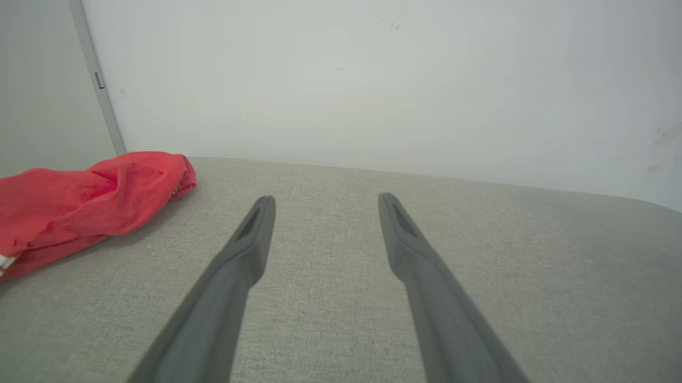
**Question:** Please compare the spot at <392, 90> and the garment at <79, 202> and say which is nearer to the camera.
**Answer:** The garment at <79, 202>

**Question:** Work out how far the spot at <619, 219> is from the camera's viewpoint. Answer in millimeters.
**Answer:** 405 mm

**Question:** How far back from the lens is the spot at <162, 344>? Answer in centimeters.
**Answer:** 5.4 cm

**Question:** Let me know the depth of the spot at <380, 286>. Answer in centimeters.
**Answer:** 24.7 cm

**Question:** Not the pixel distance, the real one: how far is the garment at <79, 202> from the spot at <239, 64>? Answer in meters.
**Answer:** 0.443 m

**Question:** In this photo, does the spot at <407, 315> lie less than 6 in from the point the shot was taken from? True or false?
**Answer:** False

